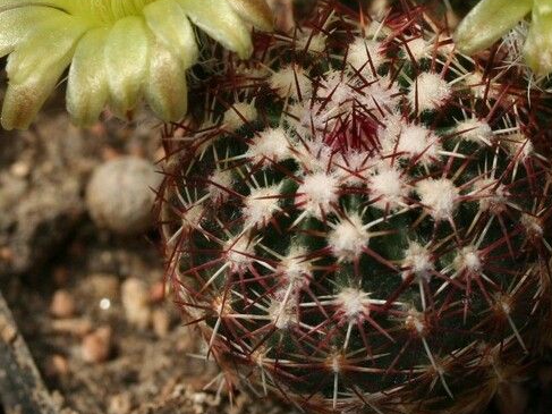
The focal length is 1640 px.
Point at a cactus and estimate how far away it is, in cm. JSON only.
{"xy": [371, 219], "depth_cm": 14.4}
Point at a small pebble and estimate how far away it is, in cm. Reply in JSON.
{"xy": [122, 195], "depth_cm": 19.6}
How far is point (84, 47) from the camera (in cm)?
14.4
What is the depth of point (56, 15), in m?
0.15
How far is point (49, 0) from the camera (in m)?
0.15
